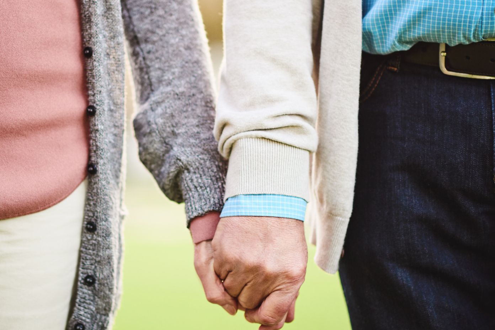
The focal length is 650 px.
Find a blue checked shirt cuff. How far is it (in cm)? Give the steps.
Pixel: (264, 206)
Opposite edges: (224, 205), (305, 206)
Apparent size = √((305 − 224)² + (206 − 205)²) = 81 px
Real size ≈ 8.7 cm
Depth = focal length × real size ÷ apparent size = 650 × 8.7 ÷ 81 = 69.8 cm
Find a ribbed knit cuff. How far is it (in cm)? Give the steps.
Pixel: (267, 169)
Opposite edges: (229, 165), (308, 172)
Apparent size = √((308 − 229)² + (172 − 165)²) = 79 px
Real size ≈ 8.7 cm
Depth = focal length × real size ÷ apparent size = 650 × 8.7 ÷ 79 = 71.6 cm
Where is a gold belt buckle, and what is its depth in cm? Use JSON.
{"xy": [476, 76], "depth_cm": 69.4}
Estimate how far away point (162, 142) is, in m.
0.808
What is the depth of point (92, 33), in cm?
78.2
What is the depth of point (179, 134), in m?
0.798
